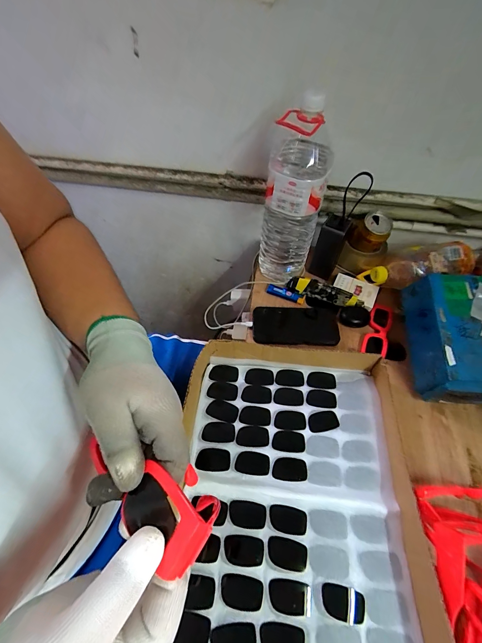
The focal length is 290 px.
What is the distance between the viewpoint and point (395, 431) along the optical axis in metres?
0.468

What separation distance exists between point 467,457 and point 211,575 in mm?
412

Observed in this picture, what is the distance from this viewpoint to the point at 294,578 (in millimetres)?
351

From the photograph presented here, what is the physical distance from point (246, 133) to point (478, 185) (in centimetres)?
50.8

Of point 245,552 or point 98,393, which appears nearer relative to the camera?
point 98,393

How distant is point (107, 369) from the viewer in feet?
0.738

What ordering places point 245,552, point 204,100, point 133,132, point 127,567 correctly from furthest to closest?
point 133,132, point 204,100, point 245,552, point 127,567

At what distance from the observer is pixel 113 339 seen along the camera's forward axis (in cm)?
25.0

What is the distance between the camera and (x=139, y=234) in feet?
2.574

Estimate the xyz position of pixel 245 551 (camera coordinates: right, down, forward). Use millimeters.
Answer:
(6, 328, 415)

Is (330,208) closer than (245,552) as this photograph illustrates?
No

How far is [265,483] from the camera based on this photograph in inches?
16.07

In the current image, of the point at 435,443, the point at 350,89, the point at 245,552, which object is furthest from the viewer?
the point at 435,443

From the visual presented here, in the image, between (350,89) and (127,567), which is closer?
(127,567)

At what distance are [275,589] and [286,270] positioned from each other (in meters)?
0.508

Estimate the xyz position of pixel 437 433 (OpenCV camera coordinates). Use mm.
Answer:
(319, 181, 470)

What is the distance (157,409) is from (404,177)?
0.704m

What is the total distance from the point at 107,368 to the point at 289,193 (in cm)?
39.0

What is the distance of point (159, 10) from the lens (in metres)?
0.441

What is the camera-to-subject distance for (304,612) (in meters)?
0.335

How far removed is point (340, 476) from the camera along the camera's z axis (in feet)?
1.374

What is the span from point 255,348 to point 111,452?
0.310 metres

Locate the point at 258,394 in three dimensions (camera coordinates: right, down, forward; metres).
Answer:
(0.029, 0.121, 0.483)
